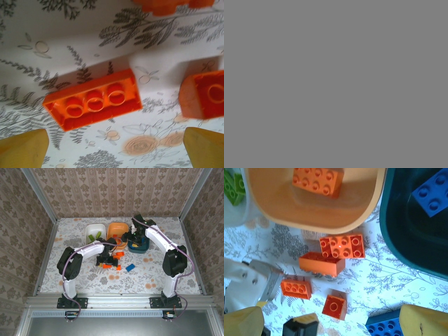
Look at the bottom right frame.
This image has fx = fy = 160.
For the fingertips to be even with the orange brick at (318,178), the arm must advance 149 mm.
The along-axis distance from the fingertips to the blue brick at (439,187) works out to 89 mm.
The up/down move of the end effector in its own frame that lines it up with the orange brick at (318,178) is 70 mm up.
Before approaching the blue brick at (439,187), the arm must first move 102 mm right and 63 mm up.
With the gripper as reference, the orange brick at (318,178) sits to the left.
